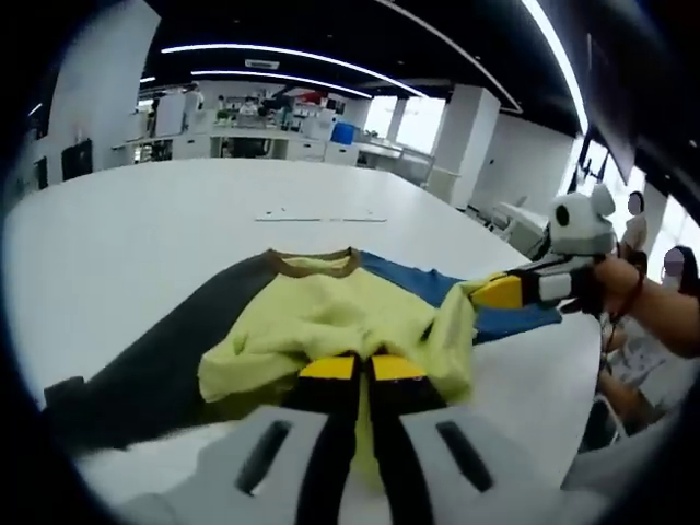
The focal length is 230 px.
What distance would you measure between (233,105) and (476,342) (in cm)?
655.9

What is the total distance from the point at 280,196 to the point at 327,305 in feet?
1.255

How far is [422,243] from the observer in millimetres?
483

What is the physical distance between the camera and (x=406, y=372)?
91 millimetres

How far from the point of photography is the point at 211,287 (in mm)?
218

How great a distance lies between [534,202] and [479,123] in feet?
6.287

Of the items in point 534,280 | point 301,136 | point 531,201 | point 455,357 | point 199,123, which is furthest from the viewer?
point 531,201

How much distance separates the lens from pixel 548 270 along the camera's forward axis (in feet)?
0.536

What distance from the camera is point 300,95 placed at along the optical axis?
16.886 ft

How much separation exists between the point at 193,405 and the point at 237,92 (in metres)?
7.107

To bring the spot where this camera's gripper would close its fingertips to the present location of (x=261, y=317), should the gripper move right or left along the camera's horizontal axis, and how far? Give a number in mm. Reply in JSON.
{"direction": "left", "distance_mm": 95}

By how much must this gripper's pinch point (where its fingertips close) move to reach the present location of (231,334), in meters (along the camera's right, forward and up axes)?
(-0.114, 0.052, -0.019)

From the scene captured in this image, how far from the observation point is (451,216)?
2.462 feet

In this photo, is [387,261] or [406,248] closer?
[387,261]

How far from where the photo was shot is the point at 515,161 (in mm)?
3768

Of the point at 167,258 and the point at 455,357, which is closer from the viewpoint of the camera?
the point at 455,357

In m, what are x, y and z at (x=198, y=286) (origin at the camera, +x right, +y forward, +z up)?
(-0.190, 0.222, -0.034)

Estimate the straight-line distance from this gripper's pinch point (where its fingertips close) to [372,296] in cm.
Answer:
16.1

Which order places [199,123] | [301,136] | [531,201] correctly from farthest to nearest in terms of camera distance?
[531,201] > [301,136] > [199,123]

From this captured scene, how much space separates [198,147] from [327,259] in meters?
2.160

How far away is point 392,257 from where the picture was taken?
39.4 centimetres

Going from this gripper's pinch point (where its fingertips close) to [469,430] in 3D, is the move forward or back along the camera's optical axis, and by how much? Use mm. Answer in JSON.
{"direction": "back", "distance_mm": 77}

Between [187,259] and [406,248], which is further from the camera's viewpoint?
[406,248]

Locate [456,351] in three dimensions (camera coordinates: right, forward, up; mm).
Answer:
(68, 142, -66)

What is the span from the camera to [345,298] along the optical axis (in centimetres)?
25.3

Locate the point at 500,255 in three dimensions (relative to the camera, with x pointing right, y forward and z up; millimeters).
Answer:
(395, 563, 5)

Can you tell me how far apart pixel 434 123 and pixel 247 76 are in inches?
205.55
